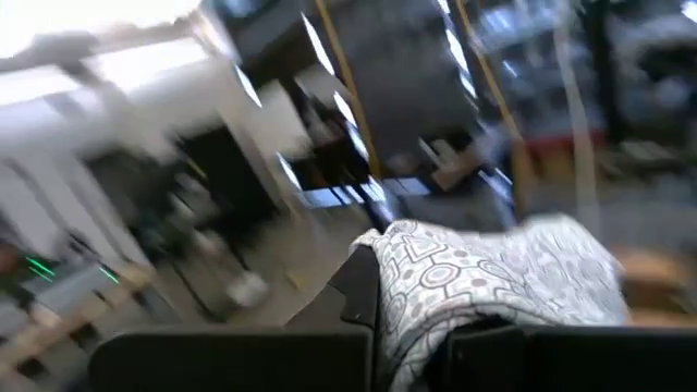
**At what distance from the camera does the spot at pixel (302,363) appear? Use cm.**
The depth is 3.5 centimetres.

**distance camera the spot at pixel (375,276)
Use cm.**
Maybe 8.0 centimetres.

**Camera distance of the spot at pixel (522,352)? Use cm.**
It's about 4.3 centimetres away.

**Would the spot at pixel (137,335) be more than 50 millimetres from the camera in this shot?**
No

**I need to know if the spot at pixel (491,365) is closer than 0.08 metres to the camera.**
Yes

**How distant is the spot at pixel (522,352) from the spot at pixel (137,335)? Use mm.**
About 44 millimetres, straight-line.

